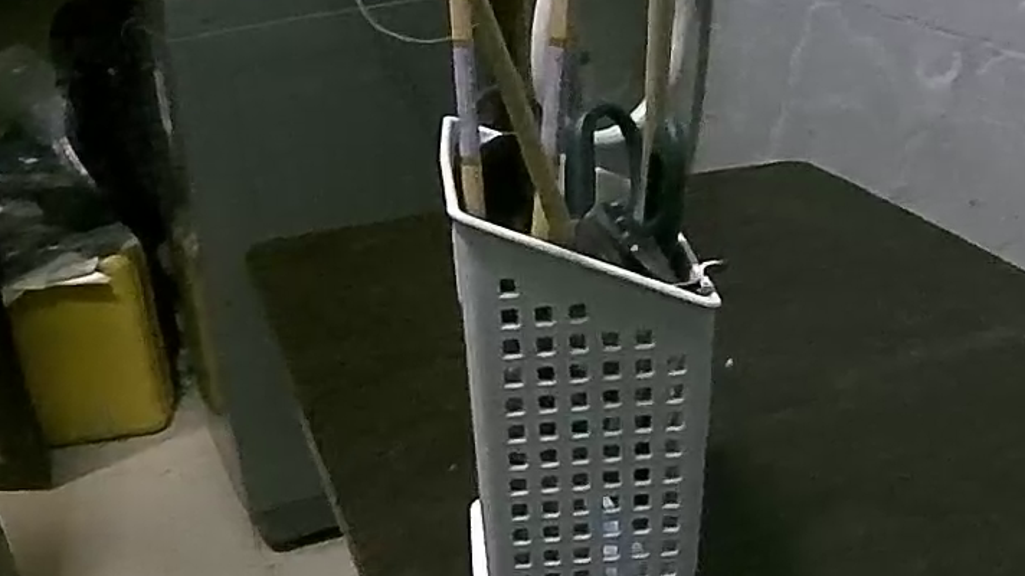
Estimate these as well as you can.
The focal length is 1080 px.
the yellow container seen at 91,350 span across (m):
0.274
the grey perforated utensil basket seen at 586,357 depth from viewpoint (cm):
32.8
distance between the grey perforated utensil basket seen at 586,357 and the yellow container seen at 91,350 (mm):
1759
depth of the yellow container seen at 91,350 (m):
1.962
